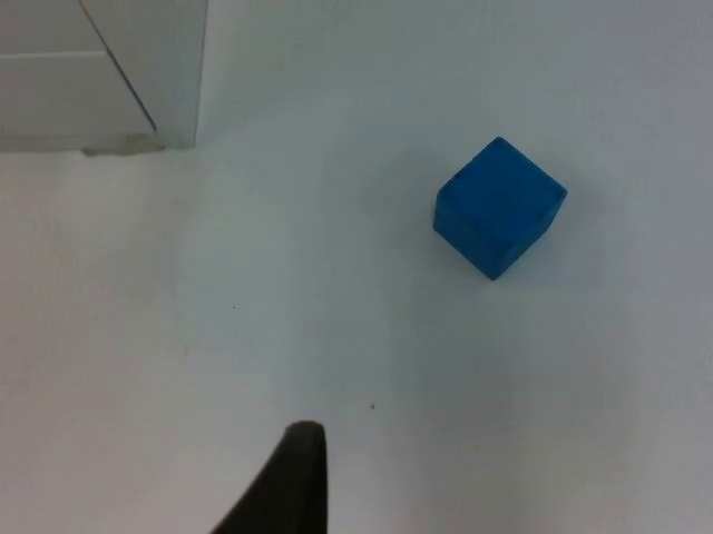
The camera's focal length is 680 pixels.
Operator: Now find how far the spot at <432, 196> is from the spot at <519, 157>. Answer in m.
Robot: ~0.065 metres
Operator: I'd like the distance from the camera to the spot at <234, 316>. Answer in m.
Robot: ~0.390 metres
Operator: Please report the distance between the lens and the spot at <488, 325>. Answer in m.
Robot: ~0.381 metres
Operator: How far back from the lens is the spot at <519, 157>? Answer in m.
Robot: ~0.359 metres
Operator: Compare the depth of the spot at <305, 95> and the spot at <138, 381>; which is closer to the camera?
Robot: the spot at <138, 381>
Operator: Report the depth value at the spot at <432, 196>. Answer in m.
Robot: ~0.409 metres
